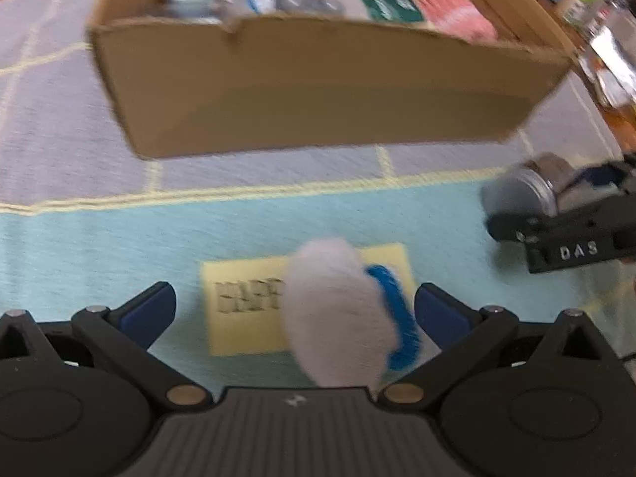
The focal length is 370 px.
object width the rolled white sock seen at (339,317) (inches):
3
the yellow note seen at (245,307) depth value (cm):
19
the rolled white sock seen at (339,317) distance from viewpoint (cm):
18
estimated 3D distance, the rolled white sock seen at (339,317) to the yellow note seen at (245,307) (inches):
2
